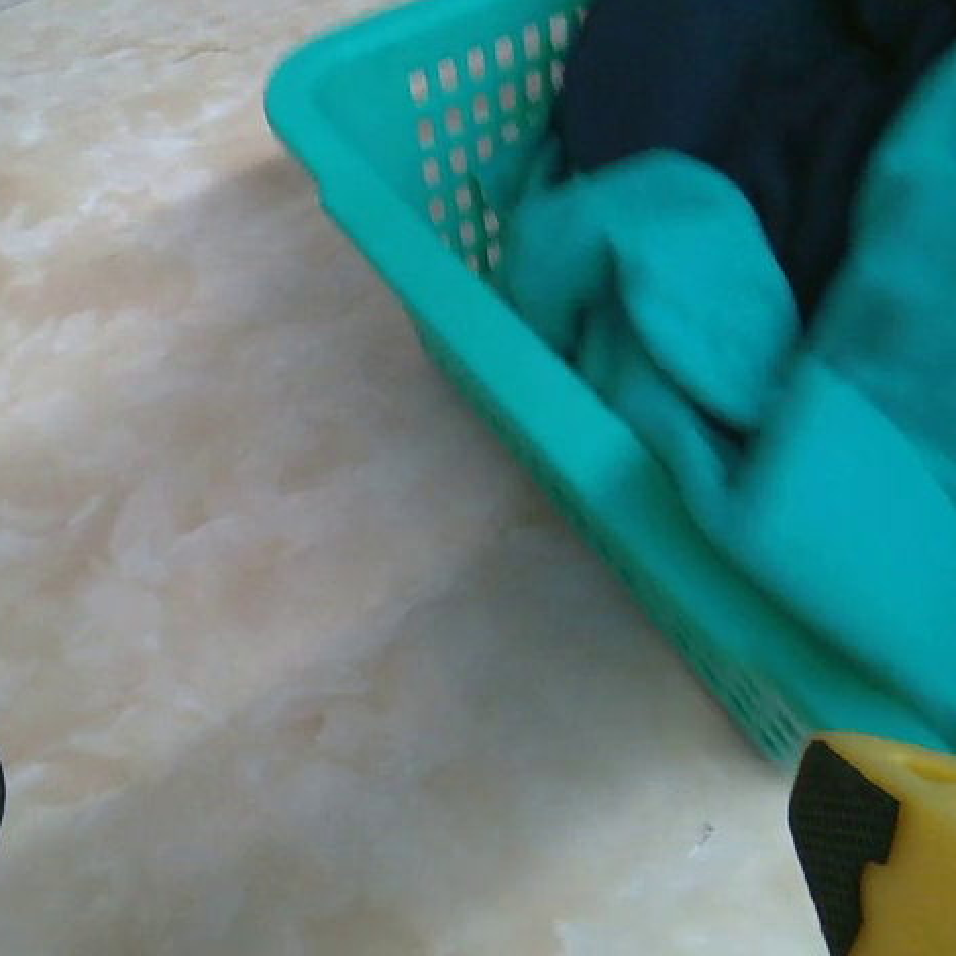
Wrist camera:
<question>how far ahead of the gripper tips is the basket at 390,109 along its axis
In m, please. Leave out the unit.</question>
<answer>0.207</answer>
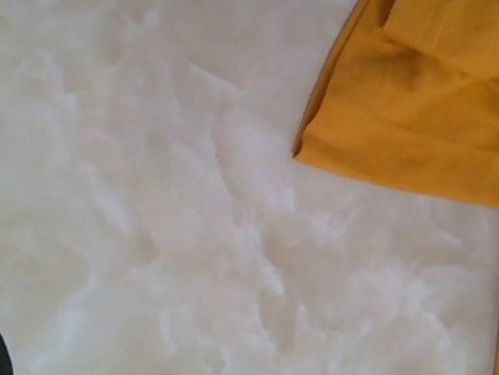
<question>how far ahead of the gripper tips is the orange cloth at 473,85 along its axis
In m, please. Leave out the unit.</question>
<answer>0.167</answer>
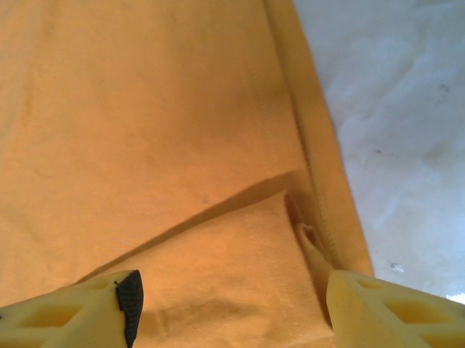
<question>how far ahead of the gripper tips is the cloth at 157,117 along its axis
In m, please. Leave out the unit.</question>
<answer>0.111</answer>
